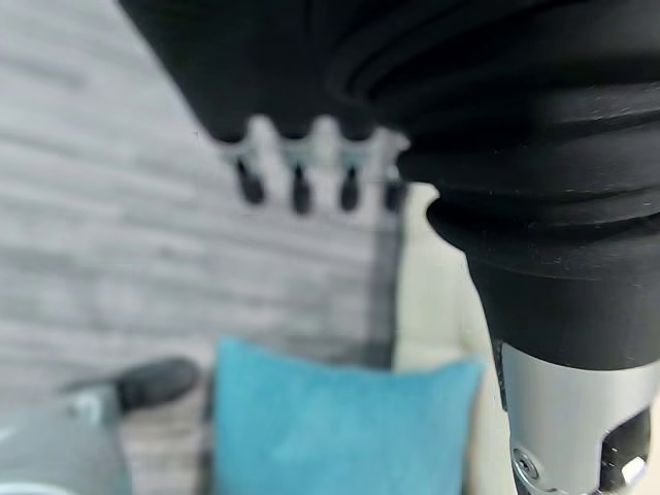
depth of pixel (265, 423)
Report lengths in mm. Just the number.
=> 465
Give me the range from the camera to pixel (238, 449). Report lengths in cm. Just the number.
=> 47.2
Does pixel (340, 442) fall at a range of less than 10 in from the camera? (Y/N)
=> N.
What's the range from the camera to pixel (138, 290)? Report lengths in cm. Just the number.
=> 51.7
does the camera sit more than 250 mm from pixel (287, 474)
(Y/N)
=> Y.
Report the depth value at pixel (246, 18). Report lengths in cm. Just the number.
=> 6.4
